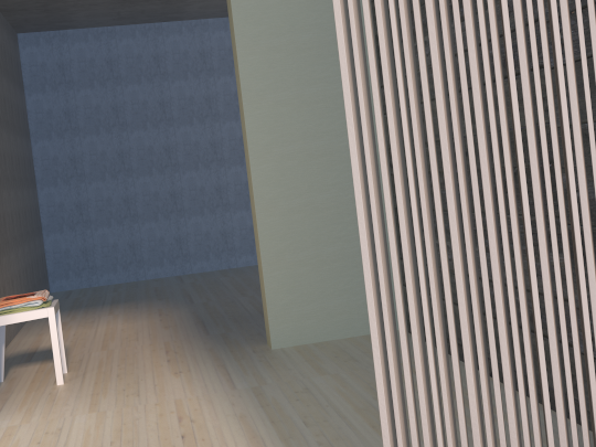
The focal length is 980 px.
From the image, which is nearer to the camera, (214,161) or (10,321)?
(10,321)

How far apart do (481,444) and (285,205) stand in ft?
11.7

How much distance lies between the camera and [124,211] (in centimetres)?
1073

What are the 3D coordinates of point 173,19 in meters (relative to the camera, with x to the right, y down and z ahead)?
(-1.33, -2.20, 10.61)

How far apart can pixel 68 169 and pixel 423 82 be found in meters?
8.90

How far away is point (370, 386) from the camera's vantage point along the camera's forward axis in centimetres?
448

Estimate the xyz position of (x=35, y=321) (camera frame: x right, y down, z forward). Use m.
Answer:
(-2.18, 0.82, 8.34)

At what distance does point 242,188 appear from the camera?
10937 millimetres

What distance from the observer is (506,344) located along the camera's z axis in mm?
2212

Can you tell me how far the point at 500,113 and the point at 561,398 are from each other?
0.67 metres

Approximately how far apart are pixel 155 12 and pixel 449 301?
8412 millimetres

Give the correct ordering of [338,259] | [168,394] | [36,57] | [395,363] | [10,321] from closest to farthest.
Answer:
[395,363]
[168,394]
[10,321]
[338,259]
[36,57]

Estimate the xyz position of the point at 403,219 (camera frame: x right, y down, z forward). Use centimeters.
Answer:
(23, -1, 216)

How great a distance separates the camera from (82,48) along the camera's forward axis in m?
10.6

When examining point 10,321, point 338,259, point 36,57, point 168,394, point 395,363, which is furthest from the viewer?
point 36,57

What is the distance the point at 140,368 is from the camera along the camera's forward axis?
565cm

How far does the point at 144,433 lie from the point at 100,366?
1.75m

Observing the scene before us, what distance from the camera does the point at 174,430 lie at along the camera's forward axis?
4.14 metres

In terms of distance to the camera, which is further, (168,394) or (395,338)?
(168,394)

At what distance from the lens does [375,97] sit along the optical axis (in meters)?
2.14

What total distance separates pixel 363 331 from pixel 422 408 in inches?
143

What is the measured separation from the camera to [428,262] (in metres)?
2.18

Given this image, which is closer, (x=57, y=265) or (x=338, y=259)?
(x=338, y=259)
